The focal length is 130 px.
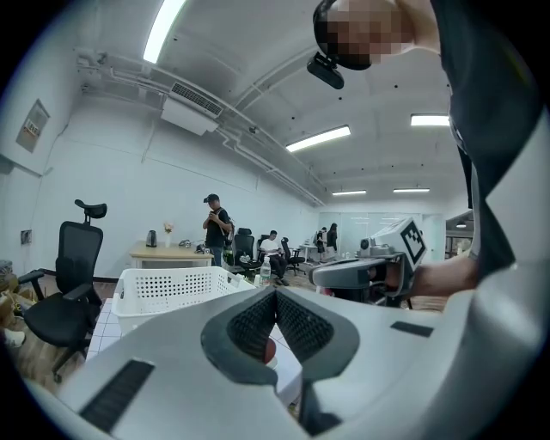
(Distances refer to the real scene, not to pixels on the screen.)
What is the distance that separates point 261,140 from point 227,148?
82.3 cm

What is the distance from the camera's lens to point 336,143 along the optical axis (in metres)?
2.930

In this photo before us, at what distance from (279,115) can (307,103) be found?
2.105 ft

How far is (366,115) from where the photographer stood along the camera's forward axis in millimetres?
1876

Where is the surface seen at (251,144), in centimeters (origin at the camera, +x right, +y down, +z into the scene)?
(-53.7, -187.0, 284.0)

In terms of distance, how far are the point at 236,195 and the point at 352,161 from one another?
12.186 ft

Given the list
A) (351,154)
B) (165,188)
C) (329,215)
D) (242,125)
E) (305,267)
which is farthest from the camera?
(329,215)

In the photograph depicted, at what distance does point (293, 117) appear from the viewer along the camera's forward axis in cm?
234.7

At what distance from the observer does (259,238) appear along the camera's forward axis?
348.6 cm

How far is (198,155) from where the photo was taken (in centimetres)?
223.3

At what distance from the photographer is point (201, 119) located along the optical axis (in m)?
1.662

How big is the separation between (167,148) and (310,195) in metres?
4.272

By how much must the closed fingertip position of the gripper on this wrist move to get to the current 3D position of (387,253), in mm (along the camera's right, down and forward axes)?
(156, -7, 40)

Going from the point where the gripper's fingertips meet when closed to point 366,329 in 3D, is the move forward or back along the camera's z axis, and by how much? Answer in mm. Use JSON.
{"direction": "back", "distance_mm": 62}

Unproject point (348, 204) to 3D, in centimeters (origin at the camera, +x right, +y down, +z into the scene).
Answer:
(317.2, -73.1, 504.6)

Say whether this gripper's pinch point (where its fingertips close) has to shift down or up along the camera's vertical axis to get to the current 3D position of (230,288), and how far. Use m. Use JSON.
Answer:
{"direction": "down", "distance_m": 0.192}

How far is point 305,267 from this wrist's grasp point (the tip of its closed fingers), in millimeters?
4553

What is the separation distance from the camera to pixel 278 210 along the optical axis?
4024 mm

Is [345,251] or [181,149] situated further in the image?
[345,251]

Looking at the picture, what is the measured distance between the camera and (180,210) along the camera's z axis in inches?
81.55

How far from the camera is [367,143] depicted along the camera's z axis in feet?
8.727

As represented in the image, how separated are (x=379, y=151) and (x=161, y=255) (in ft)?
16.702

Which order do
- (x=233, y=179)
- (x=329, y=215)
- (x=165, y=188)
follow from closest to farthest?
(x=165, y=188) < (x=233, y=179) < (x=329, y=215)

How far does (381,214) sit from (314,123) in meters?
4.134

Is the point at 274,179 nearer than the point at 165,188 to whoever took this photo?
No

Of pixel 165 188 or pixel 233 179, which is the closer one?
pixel 165 188

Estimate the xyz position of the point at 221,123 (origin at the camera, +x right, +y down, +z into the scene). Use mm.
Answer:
(-959, -1816, 1949)
